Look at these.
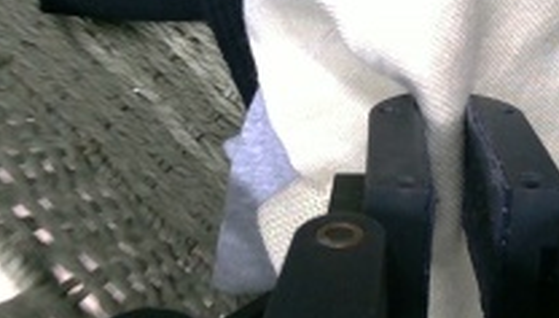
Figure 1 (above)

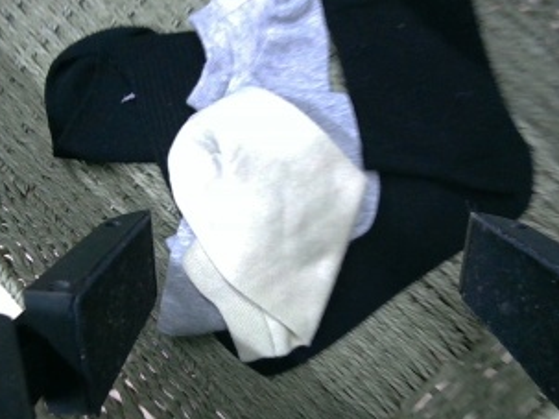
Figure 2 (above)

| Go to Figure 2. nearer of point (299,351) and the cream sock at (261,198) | the cream sock at (261,198) |
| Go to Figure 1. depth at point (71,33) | 222 millimeters |
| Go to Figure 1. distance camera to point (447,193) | 95 millimeters |
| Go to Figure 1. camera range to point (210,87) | 212 millimeters |
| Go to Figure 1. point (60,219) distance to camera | 183 millimeters |
